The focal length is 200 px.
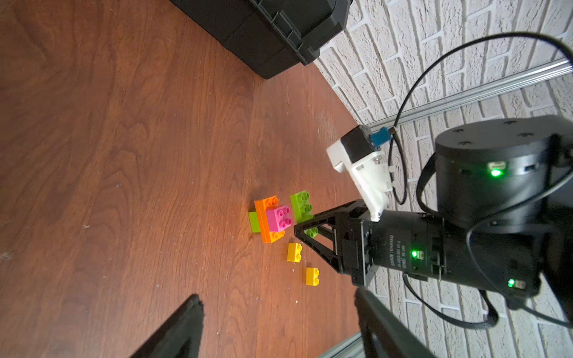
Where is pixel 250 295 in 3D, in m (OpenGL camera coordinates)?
(-0.049, -0.160, -0.310)

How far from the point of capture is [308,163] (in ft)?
1.62

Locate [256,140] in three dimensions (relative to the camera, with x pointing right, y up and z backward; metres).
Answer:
(-0.047, 0.074, -0.365)

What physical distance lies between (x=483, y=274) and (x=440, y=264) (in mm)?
27

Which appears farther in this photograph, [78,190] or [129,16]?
[129,16]

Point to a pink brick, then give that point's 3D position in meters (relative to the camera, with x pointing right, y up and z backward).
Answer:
(279, 218), at (-0.005, -0.049, -0.304)

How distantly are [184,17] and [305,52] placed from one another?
187 millimetres

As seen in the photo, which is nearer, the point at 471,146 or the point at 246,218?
the point at 471,146

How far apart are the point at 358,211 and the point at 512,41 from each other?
0.69 meters

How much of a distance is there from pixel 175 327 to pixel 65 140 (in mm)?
214

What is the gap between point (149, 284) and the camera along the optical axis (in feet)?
0.70

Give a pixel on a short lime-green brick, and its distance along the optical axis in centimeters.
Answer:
(254,221), 32.3 centimeters

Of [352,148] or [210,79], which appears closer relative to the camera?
[352,148]

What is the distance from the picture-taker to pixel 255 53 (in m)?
0.35

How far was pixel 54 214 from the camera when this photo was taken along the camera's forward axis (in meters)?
0.17

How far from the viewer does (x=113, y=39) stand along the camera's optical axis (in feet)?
0.73

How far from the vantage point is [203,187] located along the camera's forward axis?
276mm

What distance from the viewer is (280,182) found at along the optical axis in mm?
397

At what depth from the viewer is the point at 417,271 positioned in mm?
195

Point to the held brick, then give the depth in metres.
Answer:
(302,207), 0.301 metres
